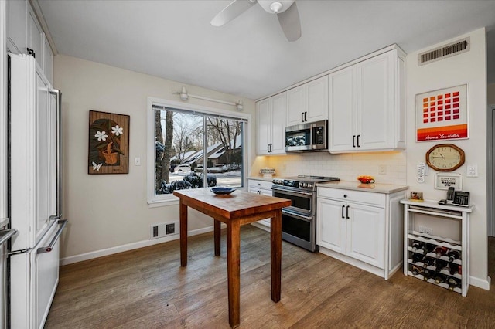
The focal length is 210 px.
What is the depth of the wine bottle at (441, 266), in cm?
214.5
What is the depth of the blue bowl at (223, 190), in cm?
225.2
